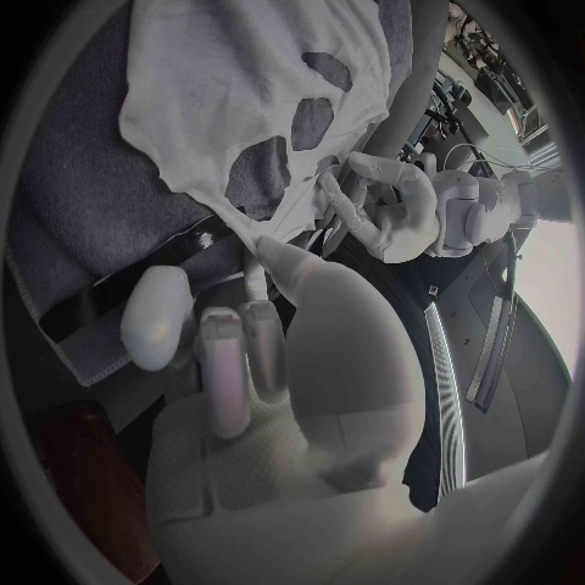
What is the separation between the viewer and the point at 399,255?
6.04 inches

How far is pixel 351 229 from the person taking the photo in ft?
0.518

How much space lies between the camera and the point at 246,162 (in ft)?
0.266

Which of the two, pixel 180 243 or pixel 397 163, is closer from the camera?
pixel 180 243

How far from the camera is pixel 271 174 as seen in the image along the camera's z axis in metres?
0.096

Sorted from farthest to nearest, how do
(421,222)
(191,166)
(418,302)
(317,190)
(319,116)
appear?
1. (418,302)
2. (317,190)
3. (421,222)
4. (319,116)
5. (191,166)

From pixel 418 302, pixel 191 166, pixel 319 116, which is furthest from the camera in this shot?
pixel 418 302

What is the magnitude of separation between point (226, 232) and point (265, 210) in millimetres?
34

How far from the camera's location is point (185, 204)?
0.223ft

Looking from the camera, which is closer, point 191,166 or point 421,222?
point 191,166

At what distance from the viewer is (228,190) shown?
8.4 centimetres

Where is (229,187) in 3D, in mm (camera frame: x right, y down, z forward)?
(-33, -48, 83)

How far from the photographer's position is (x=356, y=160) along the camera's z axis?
5.18 inches

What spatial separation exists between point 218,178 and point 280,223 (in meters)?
0.079

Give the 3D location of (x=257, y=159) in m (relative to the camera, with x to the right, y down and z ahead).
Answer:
(-0.017, -0.061, 0.082)

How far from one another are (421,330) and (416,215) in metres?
2.368

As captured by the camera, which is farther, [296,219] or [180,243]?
[296,219]

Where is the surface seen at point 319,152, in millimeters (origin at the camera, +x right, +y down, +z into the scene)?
(29, -100, 126)

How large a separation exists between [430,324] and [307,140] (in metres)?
2.819

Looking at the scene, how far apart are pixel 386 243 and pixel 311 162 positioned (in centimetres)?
9.8

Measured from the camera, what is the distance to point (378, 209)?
163mm

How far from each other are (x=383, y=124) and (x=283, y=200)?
0.230m

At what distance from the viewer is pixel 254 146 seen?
7.4cm
